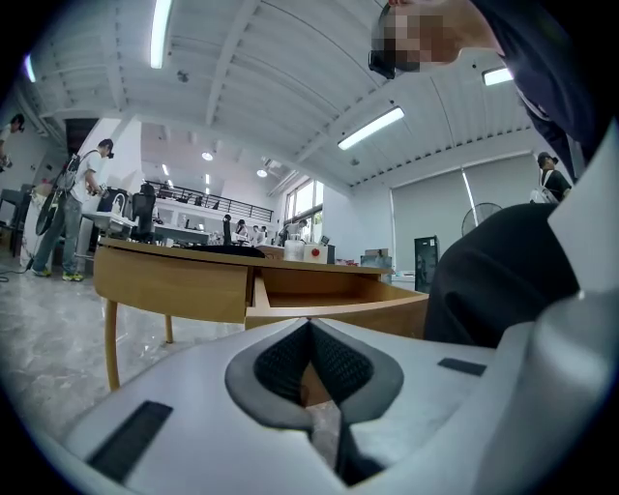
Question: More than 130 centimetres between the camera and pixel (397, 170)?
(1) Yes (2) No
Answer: 1

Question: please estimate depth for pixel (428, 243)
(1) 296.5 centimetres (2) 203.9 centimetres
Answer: 2

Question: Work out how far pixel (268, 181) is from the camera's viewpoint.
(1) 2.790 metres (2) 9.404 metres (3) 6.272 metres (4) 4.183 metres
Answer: 3

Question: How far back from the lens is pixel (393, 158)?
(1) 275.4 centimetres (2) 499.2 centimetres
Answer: 1

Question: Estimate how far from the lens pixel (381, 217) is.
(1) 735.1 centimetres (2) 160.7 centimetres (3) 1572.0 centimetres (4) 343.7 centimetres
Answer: 4

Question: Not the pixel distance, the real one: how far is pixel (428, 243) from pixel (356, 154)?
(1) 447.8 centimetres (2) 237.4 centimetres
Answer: 2

